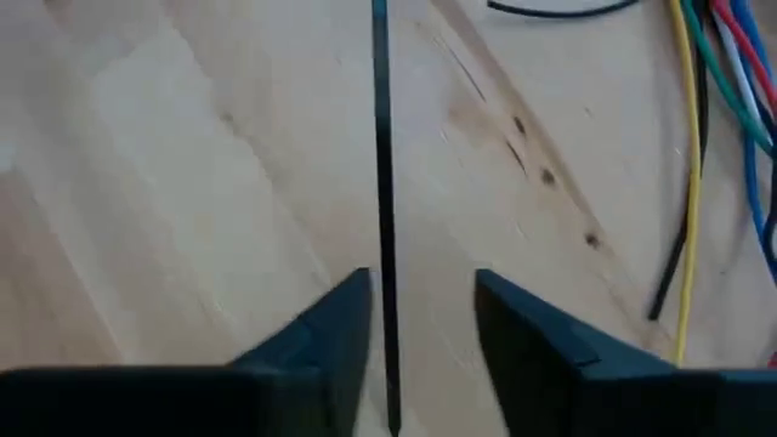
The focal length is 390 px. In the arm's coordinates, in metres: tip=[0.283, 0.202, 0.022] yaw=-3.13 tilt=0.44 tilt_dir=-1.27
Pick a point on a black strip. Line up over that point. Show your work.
Black strip: at (384, 170)
Where the gripper would land: (429, 277)
Error right in the image ≈ -0.017 m
Error up in the image ≈ 0.038 m
Image right, in the arm's axes = (cos(yaw), sin(yaw)) = (cos(-3.13), sin(-3.13)) = (-1.000, -0.012)
Image up, in the arm's axes = (-sin(yaw), cos(yaw)) = (0.012, -1.000)
Move = error right × image right + error up × image up = -0.017 × (-1.000, -0.012) + 0.038 × (0.012, -1.000) = (0.017, -0.038) m
Target = tip + move = (0.283, 0.202) + (0.017, -0.038) = (0.300, 0.164) m
Length of the move = √(0.017² + (-0.038)²) = 0.042 m
Lined up before the move (within 0.02 m)? 0.042 ≥ 0.02, so no
